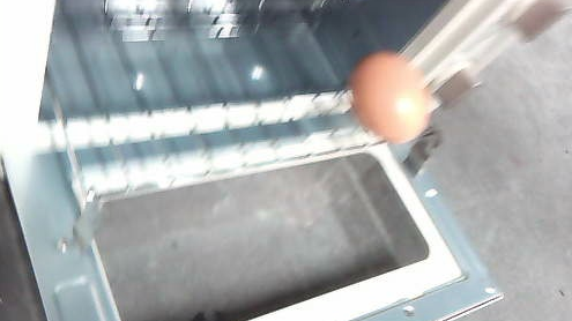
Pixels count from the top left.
Tell me the distance from the viewpoint to the egg seen at <391, 102>. (Unit: cm) 35.2 cm from the camera.
What width must the gripper clear to close on the egg seen at <391, 102> (cm)? About 5.2 cm.
